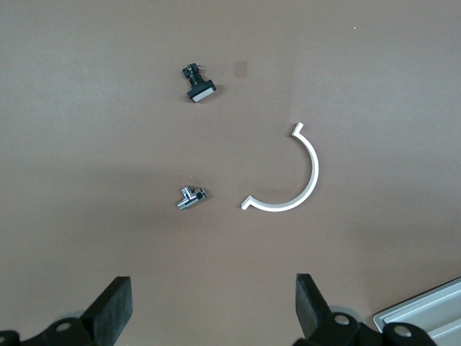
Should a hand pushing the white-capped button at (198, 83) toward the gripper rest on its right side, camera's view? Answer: no
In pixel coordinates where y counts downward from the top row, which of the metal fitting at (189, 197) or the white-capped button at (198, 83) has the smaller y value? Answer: the white-capped button
